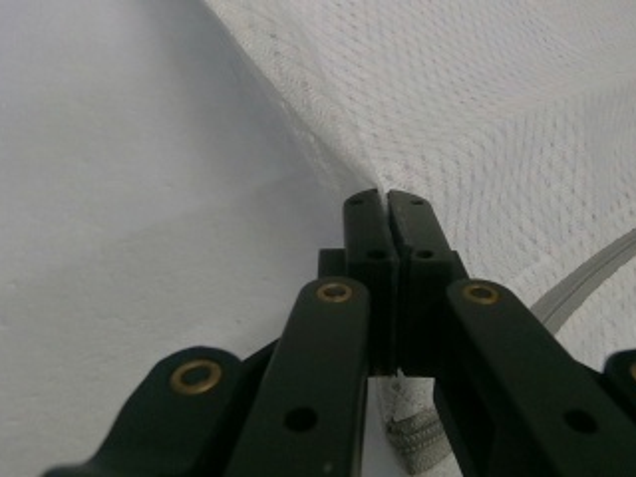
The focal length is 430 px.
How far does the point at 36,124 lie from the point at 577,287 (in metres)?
0.20

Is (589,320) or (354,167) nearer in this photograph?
(354,167)

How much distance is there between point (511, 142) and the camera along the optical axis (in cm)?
18.4

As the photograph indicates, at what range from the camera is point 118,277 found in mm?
126

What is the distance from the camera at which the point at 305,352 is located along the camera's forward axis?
6.4 cm

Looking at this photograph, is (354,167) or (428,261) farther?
(354,167)

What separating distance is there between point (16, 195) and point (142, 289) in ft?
0.14

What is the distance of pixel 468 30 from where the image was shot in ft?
0.68

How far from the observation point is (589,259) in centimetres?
17.6

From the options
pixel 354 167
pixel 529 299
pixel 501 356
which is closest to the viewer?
pixel 501 356

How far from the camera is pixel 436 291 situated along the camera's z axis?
83 millimetres

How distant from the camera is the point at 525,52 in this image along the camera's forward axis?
0.701 feet

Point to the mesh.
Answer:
(529, 120)

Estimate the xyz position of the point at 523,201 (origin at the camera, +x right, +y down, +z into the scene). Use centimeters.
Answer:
(8.8, -1.6, 17.7)

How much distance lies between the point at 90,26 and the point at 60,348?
4.16 inches

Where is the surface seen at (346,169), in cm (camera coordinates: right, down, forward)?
(0.9, -2.2, 13.6)

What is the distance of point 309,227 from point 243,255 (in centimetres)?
2.4

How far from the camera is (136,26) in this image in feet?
0.51
